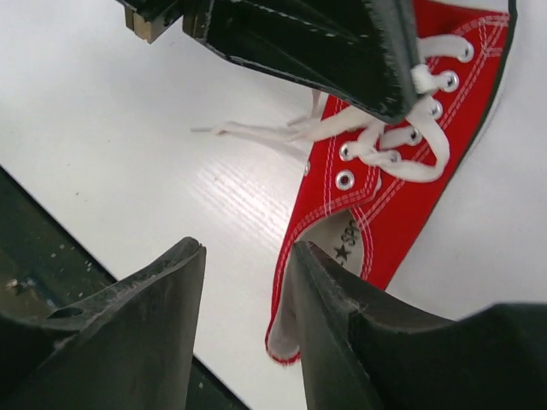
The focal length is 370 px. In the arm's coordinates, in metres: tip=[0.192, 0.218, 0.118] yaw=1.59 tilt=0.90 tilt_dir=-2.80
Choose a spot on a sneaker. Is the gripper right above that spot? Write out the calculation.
Sneaker: at (398, 218)
Going straight down, the gripper lands at: (287, 233)
Offset right in the picture ~ 0.058 m
Offset up in the picture ~ 0.010 m
Picture right, in the arm's axes = (cos(yaw), sin(yaw)) = (cos(1.59), sin(1.59)) = (-0.019, 1.000)
Picture up, in the arm's axes = (-sin(yaw), cos(yaw)) = (-1.000, -0.019)
Move = offset right * picture right + offset up * picture up = 0.058 * (-0.019, 1.000) + 0.010 * (-1.000, -0.019) = (-0.011, 0.058) m
New position = tip + move = (0.192, 0.218) + (-0.011, 0.058) = (0.181, 0.276) m
Length of the move = sqrt((-0.011)**2 + 0.058**2) = 0.059 m
Lined up (within 0.02 m)? 0.059 >= 0.02, so no
